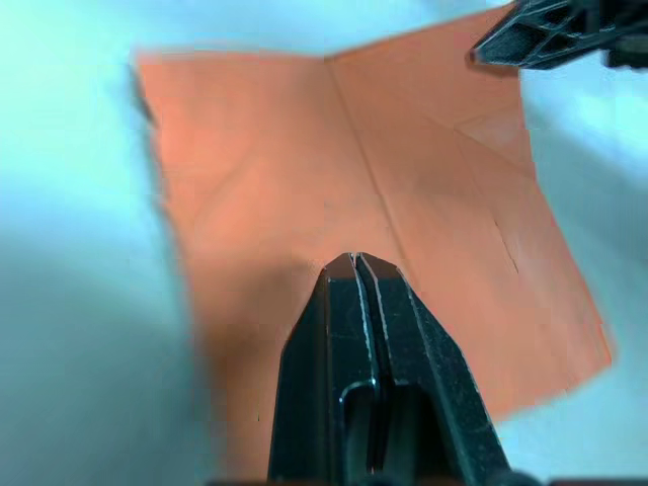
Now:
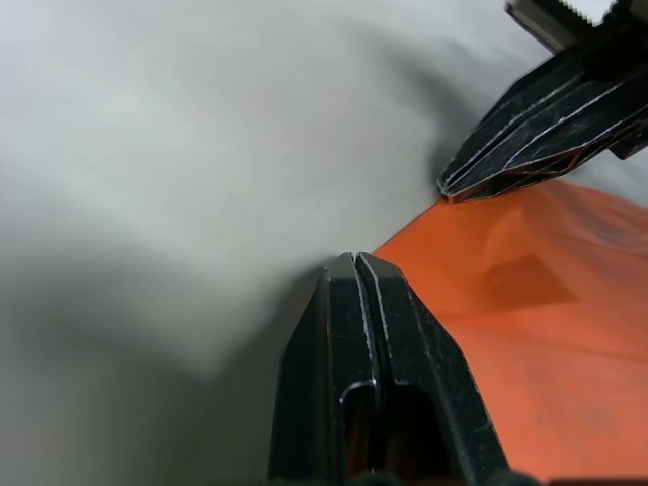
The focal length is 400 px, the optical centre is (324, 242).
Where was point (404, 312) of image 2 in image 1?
on the gripper
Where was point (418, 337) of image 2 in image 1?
on the gripper
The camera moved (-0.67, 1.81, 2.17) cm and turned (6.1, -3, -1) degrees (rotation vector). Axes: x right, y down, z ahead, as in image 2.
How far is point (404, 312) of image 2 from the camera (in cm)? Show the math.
In image 1: it moves with the camera, so can't triangulate
Estimated depth ≈ 6.8 cm
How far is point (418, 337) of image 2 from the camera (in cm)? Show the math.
In image 1: it moves with the camera, so can't triangulate
Estimated depth ≈ 6.4 cm
